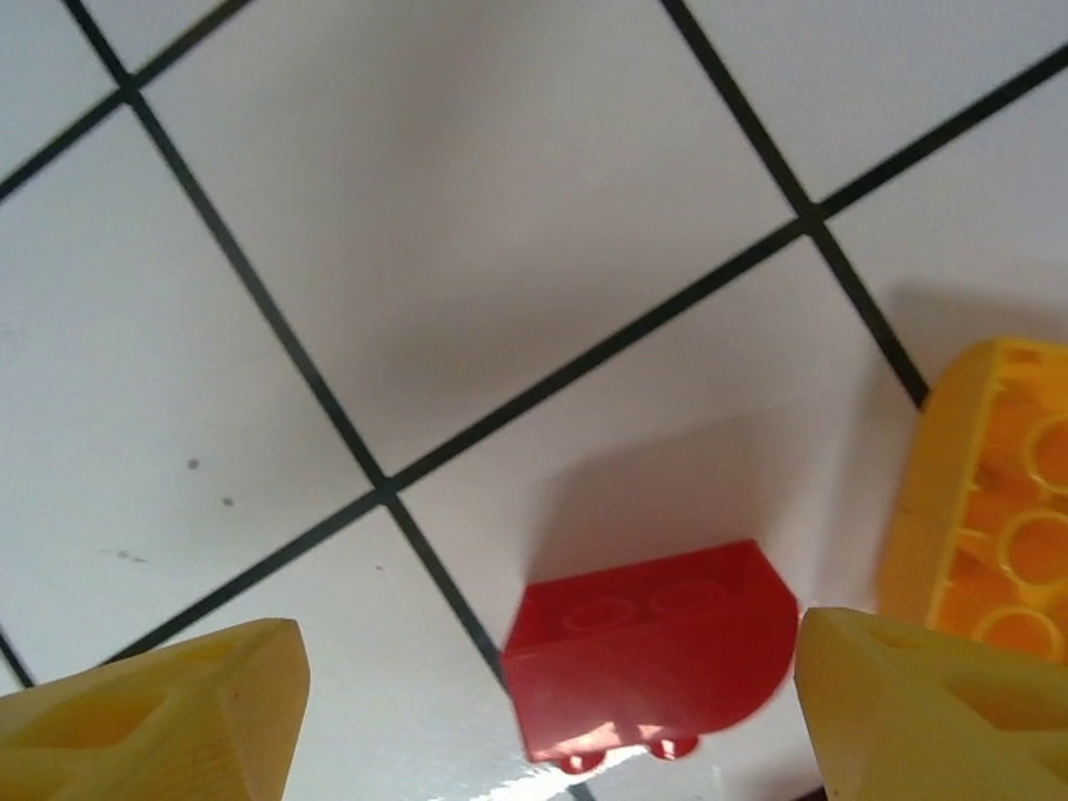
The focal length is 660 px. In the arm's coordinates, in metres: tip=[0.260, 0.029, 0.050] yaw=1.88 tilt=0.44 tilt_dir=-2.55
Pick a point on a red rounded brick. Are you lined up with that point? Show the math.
Red rounded brick: at (651, 668)
Going straight down, the gripper lands at: (571, 574)
Offset right in the picture ≈ 0.015 m
Offset up in the picture ≈ -0.010 m
Picture right, in the arm's axes = (cos(yaw), sin(yaw)) = (cos(1.88), sin(1.88)) = (-0.304, 0.953)
Picture up, in the arm's axes = (-sin(yaw), cos(yaw)) = (-0.953, -0.304)
Move = offset right · picture right + offset up · picture up = 0.015 · (-0.304, 0.953) + (-0.010) · (-0.953, -0.304) = (0.005, 0.017) m
New position = tip + move = (0.260, 0.029) + (0.005, 0.017) = (0.265, 0.046) m
Distance to move = √(0.005² + 0.017²) = 0.018 m
Lined up (within 0.02 m)? 0.018 < 0.02, so yes
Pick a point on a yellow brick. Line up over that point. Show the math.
Yellow brick: at (1002, 518)
Going straight down, the gripper lands at: (571, 574)
Offset right in the picture ≈ 0.074 m
Offset up in the picture ≈ 0.013 m
Picture right, in the arm's axes = (cos(yaw), sin(yaw)) = (cos(1.88), sin(1.88)) = (-0.304, 0.953)
Picture up, in the arm's axes = (-sin(yaw), cos(yaw)) = (-0.953, -0.304)
Move = offset right · picture right + offset up · picture up = 0.074 · (-0.304, 0.953) + 0.013 · (-0.953, -0.304) = (-0.035, 0.067) m
New position = tip + move = (0.260, 0.029) + (-0.035, 0.067) = (0.225, 0.096) m
Distance to move = √((-0.035)² + 0.067²) = 0.076 m
Lined up before the move (within 0.02 m)? 0.076 ≥ 0.02, so no
